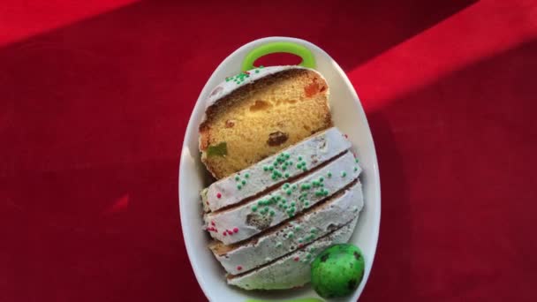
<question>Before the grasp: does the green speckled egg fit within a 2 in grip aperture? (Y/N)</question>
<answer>Y</answer>
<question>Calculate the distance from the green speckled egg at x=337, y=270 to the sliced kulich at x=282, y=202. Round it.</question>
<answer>2 in</answer>
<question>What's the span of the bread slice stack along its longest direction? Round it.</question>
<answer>4 in</answer>
